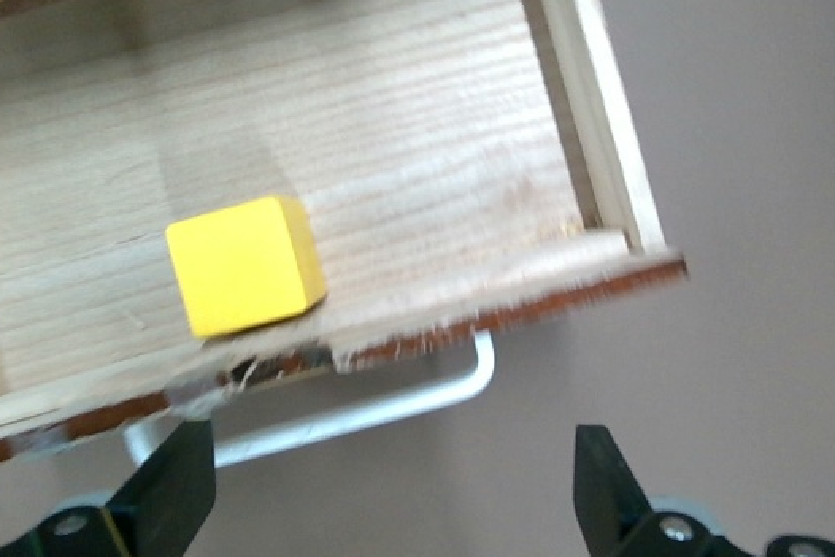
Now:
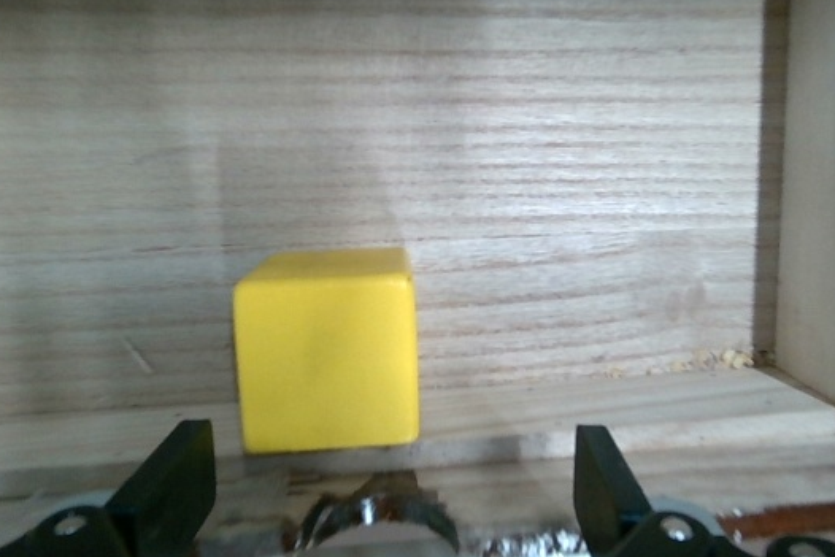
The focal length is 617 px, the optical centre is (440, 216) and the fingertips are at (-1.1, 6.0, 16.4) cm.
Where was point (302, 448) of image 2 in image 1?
[231, 328]
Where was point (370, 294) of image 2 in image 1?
[253, 212]
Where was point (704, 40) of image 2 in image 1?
[475, 3]
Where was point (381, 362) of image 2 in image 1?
[271, 258]
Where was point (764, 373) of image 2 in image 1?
[590, 231]
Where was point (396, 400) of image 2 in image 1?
[287, 284]
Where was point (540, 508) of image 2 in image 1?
[392, 330]
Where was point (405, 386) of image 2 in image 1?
[288, 270]
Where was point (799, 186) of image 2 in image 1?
[570, 85]
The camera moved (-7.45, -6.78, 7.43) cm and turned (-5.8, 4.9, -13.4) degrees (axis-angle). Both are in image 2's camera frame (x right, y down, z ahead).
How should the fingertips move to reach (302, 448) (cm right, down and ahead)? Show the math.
Match in image 1: (231, 328)
Lens distortion: small
Without the rotation = (231, 328) rotated by (5.8, -4.9, 13.4) degrees = (159, 209)
Disparity in y = 209 - 448 = -239 px
Pixels from centre = 209 - 216 = -7 px
Depth = (focal length * move down - pixels from centre * move ahead) / disparity = (617 * (-6.78) - (-7) * 7.43) / (-239) = (-4183.26 - (-52.01)) / (-239) = -4131.25 / (-239) = 17.3 cm
Right of the camera = (x - centre x) * depth / focal length = (302 - 440) * 17.3 / 617 = -3.9 cm
Down from the camera = (y - centre y) * depth / focal length = (448 - 216) * 17.3 / 617 = 6.5 cm
From the fingertips = (right, down, depth) - fingertips = (-3.9, 6.5, 17.3) - (-1.1, 6.0, 16.4) = (-2.8, 0.5, 0.9) cm
Would the fingertips close on that exact spot? maybe
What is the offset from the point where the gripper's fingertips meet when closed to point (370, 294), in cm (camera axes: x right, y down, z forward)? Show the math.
Match in image 1: (253, 212)
Lens distortion: small
Without the rotation = (253, 212) rotated by (5.8, -4.9, 13.4) degrees = (206, 97)
Disparity in y = 97 - 294 = -197 px
Pixels from centre = 97 - 216 = -119 px
Depth = (focal length * move down - pixels from centre * move ahead) / disparity = (617 * (-6.78) - (-119) * 7.43) / (-197) = (-4183.26 - (-884.17)) / (-197) = -3299.09 / (-197) = 16.7 cm
Right of the camera = (x - centre x) * depth / focal length = (370 - 440) * 16.7 / 617 = -1.9 cm
Down from the camera = (y - centre y) * depth / focal length = (294 - 216) * 16.7 / 617 = 2.1 cm
From the fingertips = (right, down, depth) - fingertips = (-1.9, 2.1, 16.7) - (-1.1, 6.0, 16.4) = (-0.8, -3.9, 0.3) cm
Would the fingertips close on that exact spot? no
